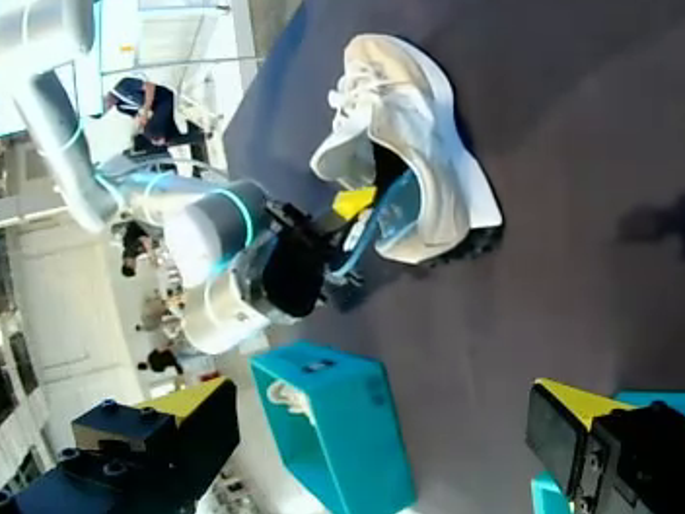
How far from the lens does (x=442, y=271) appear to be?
486 millimetres

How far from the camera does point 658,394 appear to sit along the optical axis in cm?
25.8

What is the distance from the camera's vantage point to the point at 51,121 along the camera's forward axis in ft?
1.65

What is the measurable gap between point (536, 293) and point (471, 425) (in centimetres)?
22.6

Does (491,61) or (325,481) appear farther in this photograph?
(325,481)

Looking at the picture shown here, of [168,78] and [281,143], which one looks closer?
[281,143]

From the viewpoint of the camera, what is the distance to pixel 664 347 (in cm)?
25.5

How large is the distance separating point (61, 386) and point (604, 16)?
26.998 feet

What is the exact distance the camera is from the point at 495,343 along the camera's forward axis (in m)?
0.43

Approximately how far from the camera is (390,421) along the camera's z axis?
2.149 ft

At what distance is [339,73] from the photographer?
58.4 cm

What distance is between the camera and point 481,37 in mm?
350

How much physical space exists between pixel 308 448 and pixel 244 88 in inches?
100.46

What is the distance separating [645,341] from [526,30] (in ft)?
0.97

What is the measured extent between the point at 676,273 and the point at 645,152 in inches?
3.82

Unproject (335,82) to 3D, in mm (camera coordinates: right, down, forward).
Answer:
(-14, -269, 599)

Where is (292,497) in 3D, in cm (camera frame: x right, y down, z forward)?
(-77.0, 338.9, 508.3)

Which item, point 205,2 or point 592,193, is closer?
point 592,193

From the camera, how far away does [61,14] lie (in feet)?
1.34

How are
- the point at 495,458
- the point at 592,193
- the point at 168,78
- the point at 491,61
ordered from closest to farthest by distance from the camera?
1. the point at 592,193
2. the point at 491,61
3. the point at 495,458
4. the point at 168,78

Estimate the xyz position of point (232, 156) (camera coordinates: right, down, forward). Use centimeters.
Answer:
(-33.4, -29.5, 118.2)

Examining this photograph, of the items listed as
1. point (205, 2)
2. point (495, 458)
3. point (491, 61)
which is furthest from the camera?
point (205, 2)

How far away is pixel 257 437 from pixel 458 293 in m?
5.92
